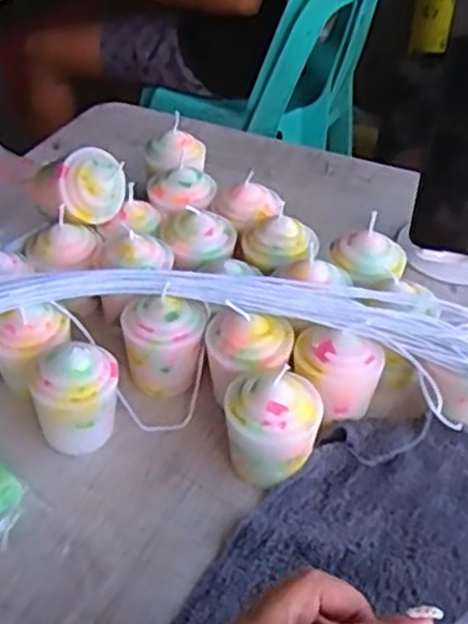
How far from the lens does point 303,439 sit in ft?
1.535

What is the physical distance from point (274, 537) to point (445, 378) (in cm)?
14.6

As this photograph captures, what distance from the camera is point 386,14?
209.4cm

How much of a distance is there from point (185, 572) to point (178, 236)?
0.247 metres

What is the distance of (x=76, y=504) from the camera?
0.477 meters

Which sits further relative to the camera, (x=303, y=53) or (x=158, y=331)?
(x=303, y=53)

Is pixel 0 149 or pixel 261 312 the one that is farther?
pixel 0 149

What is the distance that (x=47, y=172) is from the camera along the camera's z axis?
60.9cm

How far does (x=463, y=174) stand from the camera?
596 millimetres

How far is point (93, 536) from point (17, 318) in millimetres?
148

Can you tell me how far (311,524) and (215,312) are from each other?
15.4 cm

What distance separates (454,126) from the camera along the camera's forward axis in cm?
58.4

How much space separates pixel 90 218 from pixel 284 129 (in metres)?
1.003

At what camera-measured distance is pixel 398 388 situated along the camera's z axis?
558 millimetres

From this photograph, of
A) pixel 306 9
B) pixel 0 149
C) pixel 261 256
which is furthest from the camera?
pixel 306 9

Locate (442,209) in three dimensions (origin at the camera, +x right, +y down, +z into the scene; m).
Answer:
(0.163, -0.080, 0.606)

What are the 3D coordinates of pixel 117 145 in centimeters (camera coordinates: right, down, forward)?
(-13.0, -18.6, 84.0)

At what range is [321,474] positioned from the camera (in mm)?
496

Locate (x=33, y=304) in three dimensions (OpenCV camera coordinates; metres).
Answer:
(-0.135, -0.005, 0.513)

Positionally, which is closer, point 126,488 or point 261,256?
point 126,488

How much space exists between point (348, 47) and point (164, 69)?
364mm

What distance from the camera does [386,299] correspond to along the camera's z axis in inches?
20.65

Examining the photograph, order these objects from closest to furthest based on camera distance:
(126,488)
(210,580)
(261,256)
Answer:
1. (210,580)
2. (126,488)
3. (261,256)
